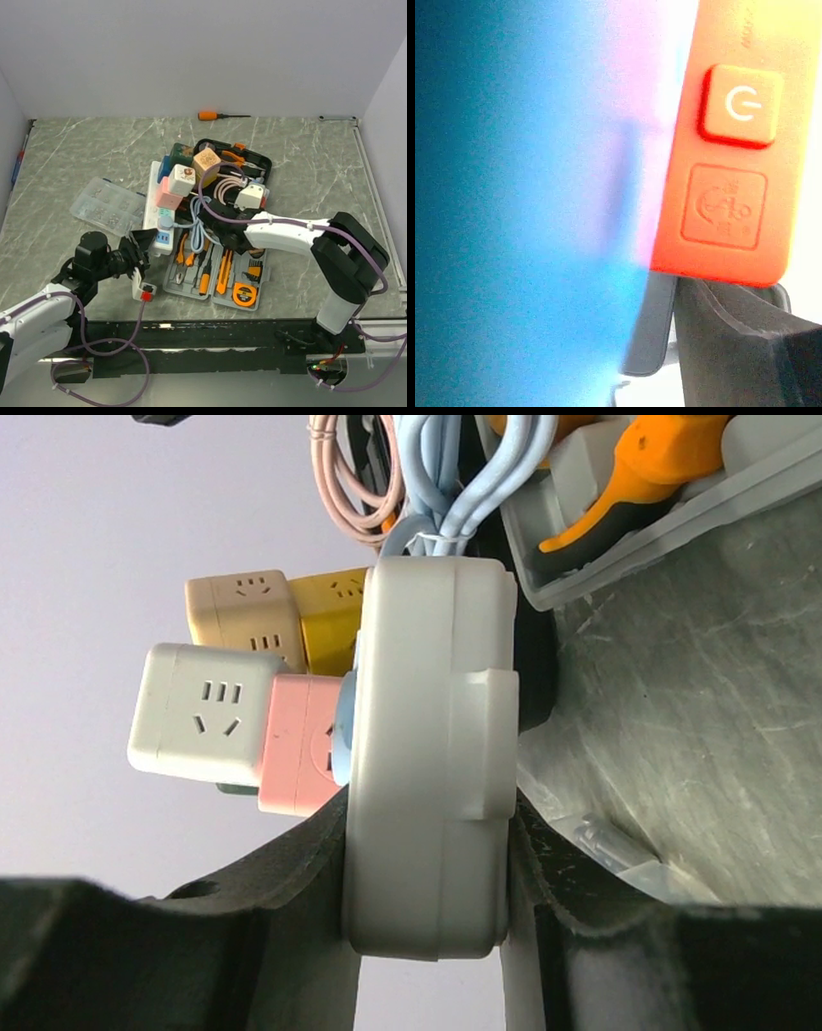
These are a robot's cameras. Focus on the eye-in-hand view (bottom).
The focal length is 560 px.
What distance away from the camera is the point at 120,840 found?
0.62 meters

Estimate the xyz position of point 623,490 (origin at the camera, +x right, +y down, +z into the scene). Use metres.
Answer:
(0.058, -0.064, 0.146)

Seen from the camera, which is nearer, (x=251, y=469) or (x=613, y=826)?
(x=613, y=826)

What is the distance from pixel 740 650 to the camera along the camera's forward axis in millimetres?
152

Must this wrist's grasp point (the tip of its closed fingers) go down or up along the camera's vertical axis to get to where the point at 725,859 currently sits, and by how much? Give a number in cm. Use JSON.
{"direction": "down", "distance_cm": 3.0}

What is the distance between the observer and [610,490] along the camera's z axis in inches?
6.00

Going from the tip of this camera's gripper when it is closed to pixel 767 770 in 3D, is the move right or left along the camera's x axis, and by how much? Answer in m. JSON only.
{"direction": "right", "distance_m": 0.098}

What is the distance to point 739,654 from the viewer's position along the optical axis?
0.15 metres

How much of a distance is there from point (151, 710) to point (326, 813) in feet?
0.53

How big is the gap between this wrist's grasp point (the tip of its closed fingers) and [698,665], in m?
0.10

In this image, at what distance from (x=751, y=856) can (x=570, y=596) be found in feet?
0.35

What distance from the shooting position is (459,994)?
24.24 inches

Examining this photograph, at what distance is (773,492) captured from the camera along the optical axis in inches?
4.19

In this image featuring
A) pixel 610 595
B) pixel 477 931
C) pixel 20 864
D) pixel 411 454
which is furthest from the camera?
pixel 20 864

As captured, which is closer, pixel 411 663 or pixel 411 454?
pixel 411 663

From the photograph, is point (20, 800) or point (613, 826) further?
point (20, 800)

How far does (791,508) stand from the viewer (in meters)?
0.12

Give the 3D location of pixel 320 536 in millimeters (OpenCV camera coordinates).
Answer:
(-113, -237, 721)

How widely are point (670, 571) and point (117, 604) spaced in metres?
0.66

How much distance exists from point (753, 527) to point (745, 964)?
0.465 feet

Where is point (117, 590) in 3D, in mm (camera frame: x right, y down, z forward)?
(-341, -155, 678)

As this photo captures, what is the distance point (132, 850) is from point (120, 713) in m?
0.15

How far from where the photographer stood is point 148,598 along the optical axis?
68.0 cm

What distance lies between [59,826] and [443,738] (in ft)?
2.12

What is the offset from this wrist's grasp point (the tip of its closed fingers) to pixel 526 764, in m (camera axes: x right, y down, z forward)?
(0.073, 0.009, 0.226)

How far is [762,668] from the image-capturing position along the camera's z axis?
14.5cm

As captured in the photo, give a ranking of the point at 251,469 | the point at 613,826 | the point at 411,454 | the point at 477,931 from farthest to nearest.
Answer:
the point at 251,469 → the point at 613,826 → the point at 411,454 → the point at 477,931
